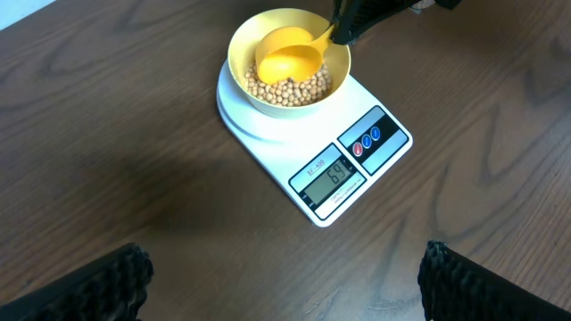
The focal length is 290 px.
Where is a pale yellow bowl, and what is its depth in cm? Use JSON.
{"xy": [277, 18], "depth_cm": 30.2}
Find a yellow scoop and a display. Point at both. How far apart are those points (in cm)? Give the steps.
Yellow scoop: at (288, 50), depth ≈ 25.9 cm
Display: at (334, 176), depth ≈ 30.5 cm
Offset in the image plane ≈ 12.6 cm
Depth offset = 30.5 - 25.9 = 4.6 cm
Distance = √(offset in the image plane² + depth offset²) = √(12.6² + 4.6²) = 13.4 cm
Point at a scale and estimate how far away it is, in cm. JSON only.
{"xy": [326, 152], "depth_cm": 31.0}
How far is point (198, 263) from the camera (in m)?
0.287
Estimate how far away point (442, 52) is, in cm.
39.2
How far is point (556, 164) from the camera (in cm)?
33.9
